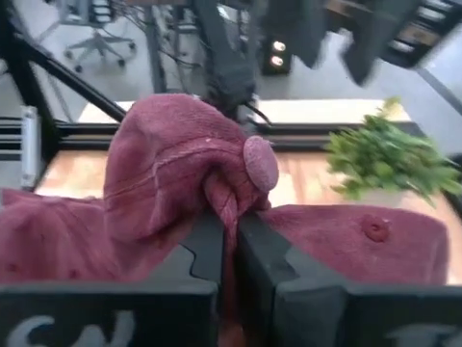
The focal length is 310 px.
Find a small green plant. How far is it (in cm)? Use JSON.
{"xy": [386, 158], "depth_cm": 40.2}
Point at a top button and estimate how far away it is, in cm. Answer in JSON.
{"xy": [259, 165], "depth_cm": 9.2}
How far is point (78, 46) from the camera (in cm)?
302.5
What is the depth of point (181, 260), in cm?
6.7
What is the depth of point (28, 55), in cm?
53.0
